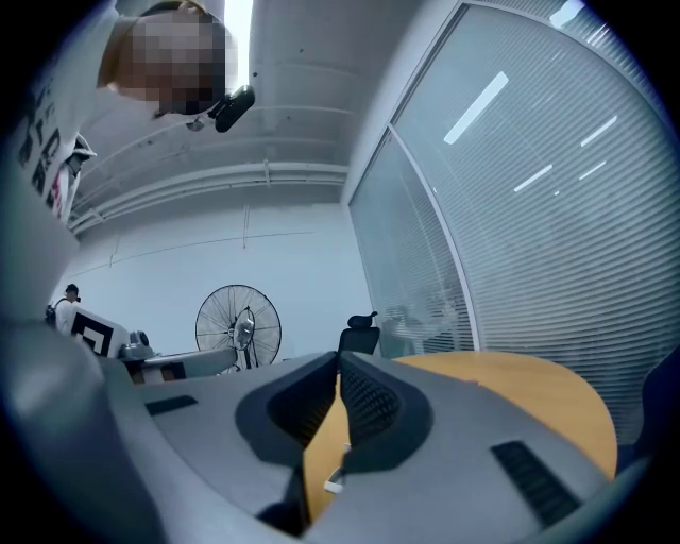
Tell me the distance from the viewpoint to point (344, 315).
5.8 feet
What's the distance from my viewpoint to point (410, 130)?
2.8 feet
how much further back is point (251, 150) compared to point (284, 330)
1.2 feet
